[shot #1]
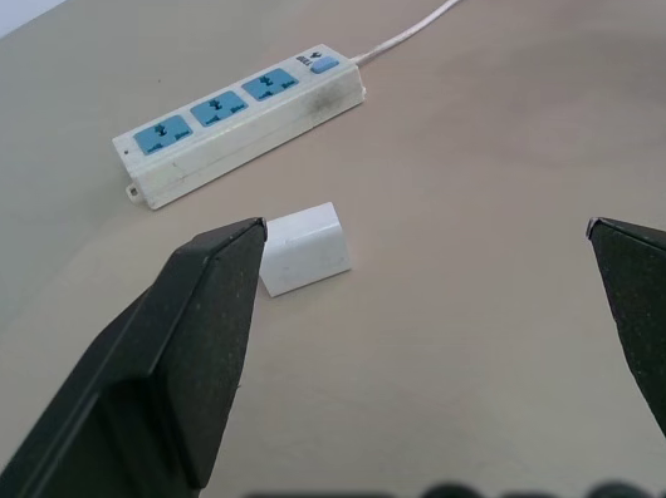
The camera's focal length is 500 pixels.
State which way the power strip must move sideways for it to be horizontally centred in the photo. Right.
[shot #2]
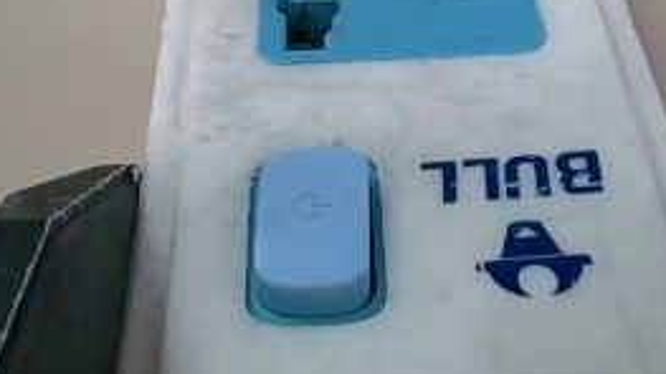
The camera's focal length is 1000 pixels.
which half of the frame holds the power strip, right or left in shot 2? Right.
